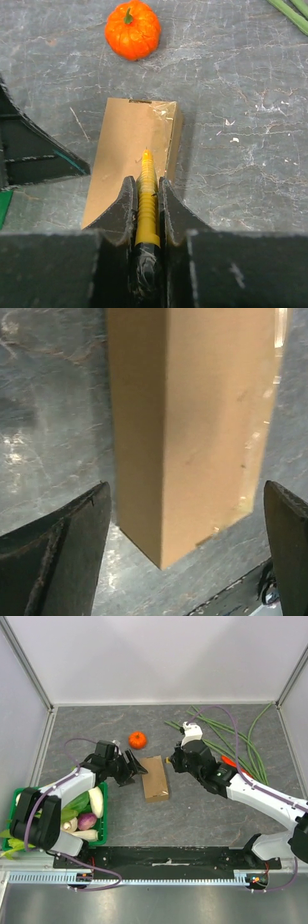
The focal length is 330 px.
the dark grey stone-patterned bench @ (x=11, y=443) distance from lens - 16.8 centimetres
viewer distance to the spot at (x=164, y=533) - 19.2 centimetres
estimated 3D distance, the dark grey stone-patterned bench @ (x=11, y=443) to the spot at (x=262, y=475) - 26.9 centimetres
the spot at (x=278, y=399) / the spot at (x=147, y=571) distance - 20.3 centimetres
